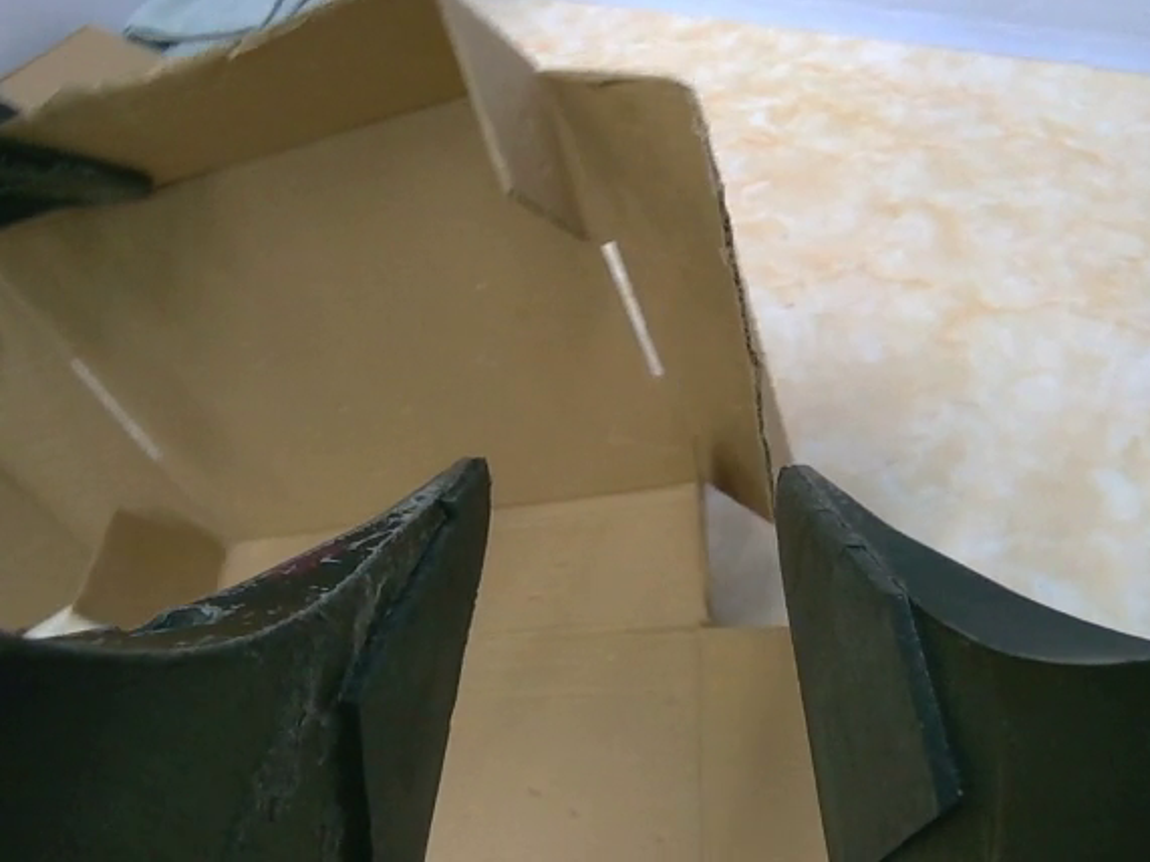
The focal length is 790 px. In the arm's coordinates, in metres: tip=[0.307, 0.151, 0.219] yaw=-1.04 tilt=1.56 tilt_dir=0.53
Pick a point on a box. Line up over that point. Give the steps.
Box: at (417, 252)
Spot straight below the gripper: (731, 761)
Gap right in the image ≈ -0.085 m
Gap up in the image ≈ 0.133 m
Image right, in the arm's axes = (cos(yaw), sin(yaw)) = (cos(-1.04), sin(-1.04)) = (0.506, -0.862)
Image up, in the arm's axes = (-sin(yaw), cos(yaw)) = (0.862, 0.506)
Move = gap right × image right + gap up × image up = -0.085 × (0.506, -0.862) + 0.133 × (0.862, 0.506) = (0.072, 0.141) m
Target = tip + move = (0.307, 0.151) + (0.072, 0.141) = (0.379, 0.292) m
Distance to move = √(0.072² + 0.141²) = 0.158 m
Lined up before moving (within 0.02 m)? 0.158 ≥ 0.02, so no
